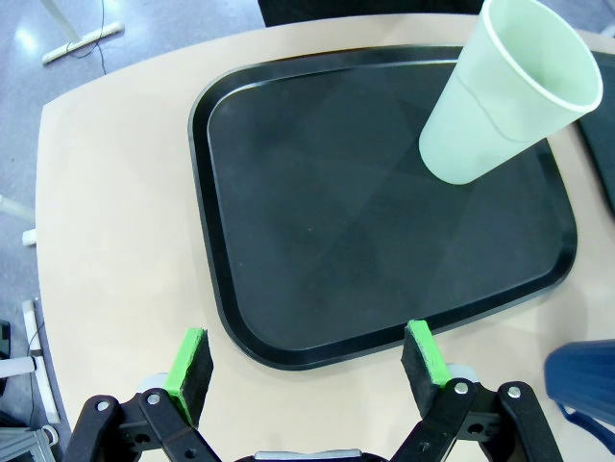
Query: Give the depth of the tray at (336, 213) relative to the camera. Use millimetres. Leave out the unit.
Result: 283
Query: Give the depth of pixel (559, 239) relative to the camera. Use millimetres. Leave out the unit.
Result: 285
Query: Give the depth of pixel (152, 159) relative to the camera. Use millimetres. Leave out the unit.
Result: 291
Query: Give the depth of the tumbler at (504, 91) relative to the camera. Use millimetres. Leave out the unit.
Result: 153
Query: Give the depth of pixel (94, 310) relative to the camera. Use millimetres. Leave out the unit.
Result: 263
